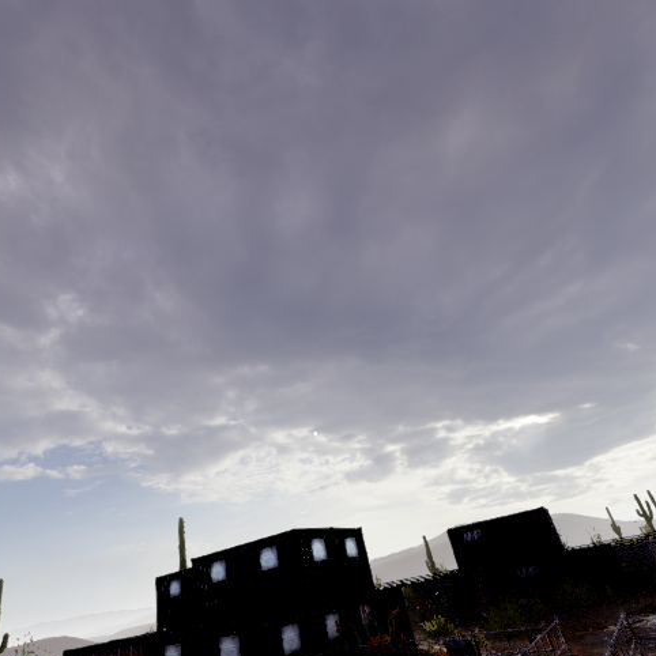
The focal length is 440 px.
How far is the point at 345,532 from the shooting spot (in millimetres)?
18345

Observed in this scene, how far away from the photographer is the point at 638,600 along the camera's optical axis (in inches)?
833

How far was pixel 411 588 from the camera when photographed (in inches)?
1241

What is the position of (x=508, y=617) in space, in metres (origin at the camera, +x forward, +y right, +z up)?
(19.60, 8.17, -13.43)

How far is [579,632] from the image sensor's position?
17.0m

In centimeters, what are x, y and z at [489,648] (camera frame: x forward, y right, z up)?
(1572, 593, -1207)

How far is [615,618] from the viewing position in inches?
720

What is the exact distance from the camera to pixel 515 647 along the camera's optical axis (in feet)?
50.6

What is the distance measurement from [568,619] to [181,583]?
18.8 metres

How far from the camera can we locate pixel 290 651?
41.9 ft

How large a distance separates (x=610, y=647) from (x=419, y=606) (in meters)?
26.8

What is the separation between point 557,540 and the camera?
25.8 metres

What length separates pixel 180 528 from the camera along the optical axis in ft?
103

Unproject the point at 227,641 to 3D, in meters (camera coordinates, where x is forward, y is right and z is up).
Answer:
(12.79, -3.26, -10.15)
